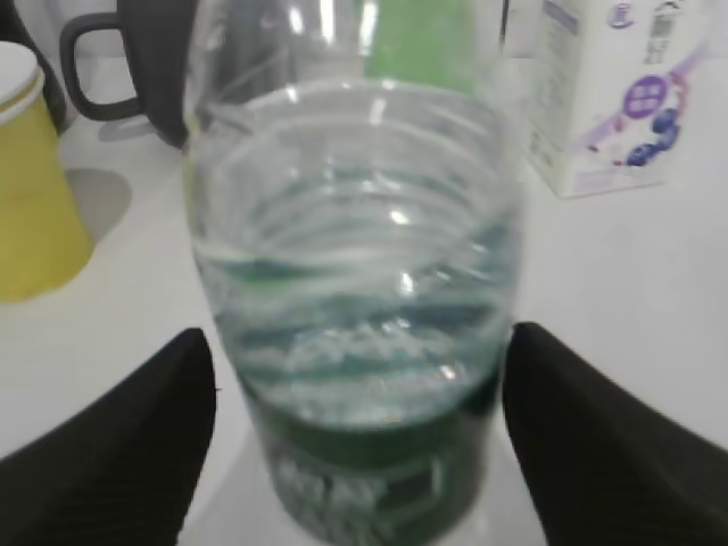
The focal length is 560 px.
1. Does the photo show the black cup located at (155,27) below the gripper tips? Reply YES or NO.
NO
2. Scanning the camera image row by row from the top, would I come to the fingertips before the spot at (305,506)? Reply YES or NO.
YES
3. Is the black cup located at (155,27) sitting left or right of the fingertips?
left
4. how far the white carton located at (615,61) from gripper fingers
17.0 cm
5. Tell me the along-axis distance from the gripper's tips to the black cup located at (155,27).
18.9 cm
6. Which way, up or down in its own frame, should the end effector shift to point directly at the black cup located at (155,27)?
up
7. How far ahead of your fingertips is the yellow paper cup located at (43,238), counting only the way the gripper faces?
10.8 cm
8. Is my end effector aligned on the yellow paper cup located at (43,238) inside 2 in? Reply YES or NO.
NO
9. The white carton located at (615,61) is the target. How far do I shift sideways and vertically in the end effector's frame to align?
right 10.1 cm, up 5.0 cm
